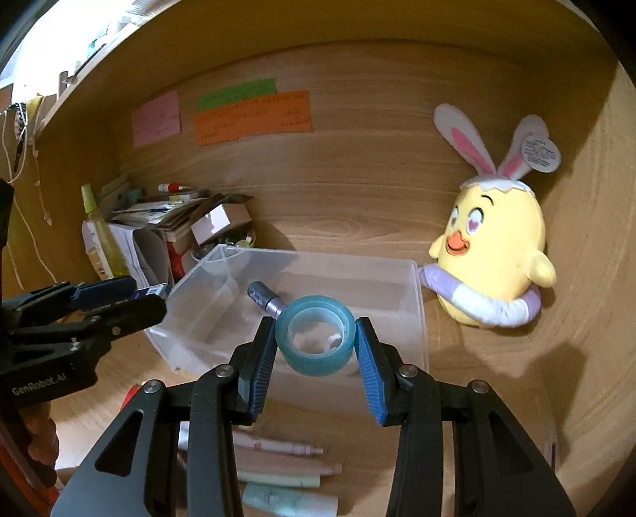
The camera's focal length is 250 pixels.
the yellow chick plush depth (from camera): 194 mm
